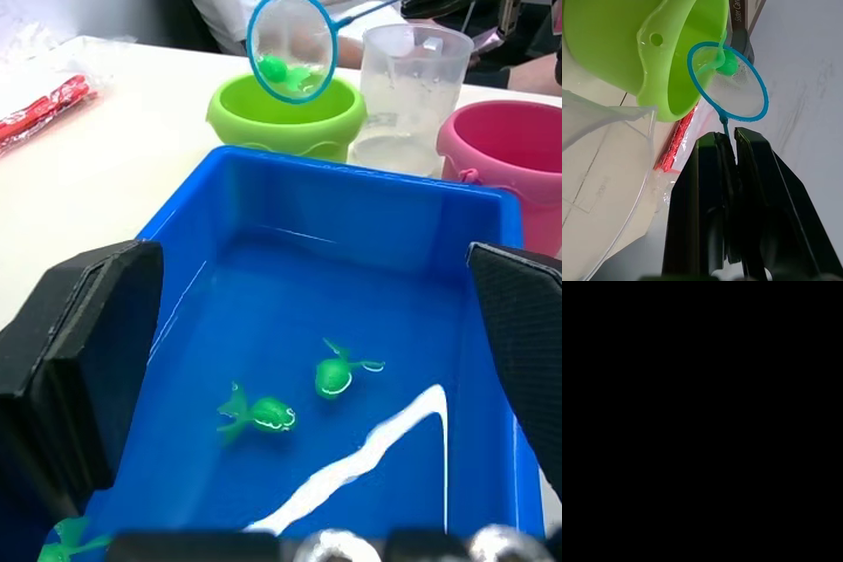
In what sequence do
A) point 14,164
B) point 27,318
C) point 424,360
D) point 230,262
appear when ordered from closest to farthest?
point 27,318
point 424,360
point 230,262
point 14,164

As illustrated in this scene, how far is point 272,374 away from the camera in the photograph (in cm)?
25.1

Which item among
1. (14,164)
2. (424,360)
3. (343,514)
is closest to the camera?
(343,514)

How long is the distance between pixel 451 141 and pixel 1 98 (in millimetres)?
499

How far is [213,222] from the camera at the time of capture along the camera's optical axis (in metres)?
0.305

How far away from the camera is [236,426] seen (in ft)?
0.751

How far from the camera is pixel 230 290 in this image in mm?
300

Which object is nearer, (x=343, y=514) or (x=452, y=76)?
(x=343, y=514)

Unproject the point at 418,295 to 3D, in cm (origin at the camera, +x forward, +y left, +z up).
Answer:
(29.4, -8.9, -0.9)

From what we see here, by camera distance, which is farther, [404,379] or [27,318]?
[404,379]

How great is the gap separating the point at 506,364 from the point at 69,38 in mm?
859

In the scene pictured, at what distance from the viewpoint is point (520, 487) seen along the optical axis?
0.143 m

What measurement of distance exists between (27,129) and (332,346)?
1.445 ft

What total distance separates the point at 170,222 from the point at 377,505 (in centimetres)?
17.8

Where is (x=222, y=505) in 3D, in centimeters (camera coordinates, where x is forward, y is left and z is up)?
(20.5, 2.6, -10.1)

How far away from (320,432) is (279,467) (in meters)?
0.027

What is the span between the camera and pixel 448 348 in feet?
0.859

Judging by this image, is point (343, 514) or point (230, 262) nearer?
point (343, 514)

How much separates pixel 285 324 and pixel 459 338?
104 millimetres

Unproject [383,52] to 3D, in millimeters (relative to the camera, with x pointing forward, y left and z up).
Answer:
(363, -83, 186)

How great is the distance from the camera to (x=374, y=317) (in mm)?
280

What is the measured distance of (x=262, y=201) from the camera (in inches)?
12.24

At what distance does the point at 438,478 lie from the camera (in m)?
0.209
